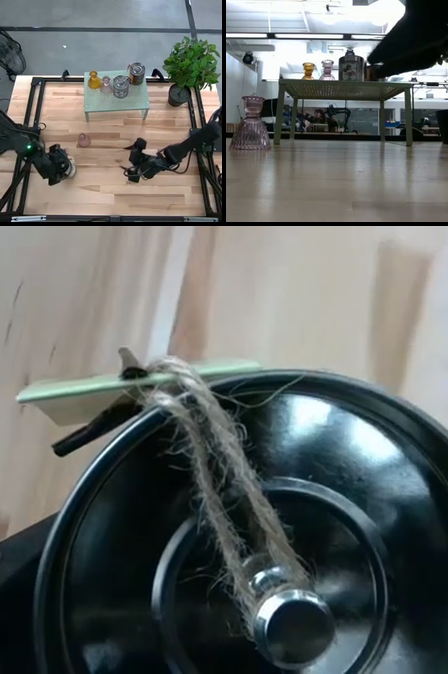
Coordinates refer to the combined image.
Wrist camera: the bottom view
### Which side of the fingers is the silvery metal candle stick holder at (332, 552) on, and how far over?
1.2 centimeters to the right.

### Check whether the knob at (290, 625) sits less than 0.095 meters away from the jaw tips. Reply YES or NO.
YES

